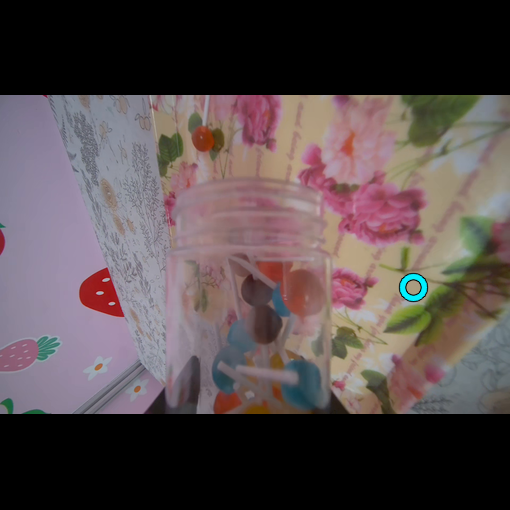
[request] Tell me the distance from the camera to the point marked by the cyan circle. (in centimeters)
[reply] Around 9.3 centimeters
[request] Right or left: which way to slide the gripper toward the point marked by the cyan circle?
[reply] Right
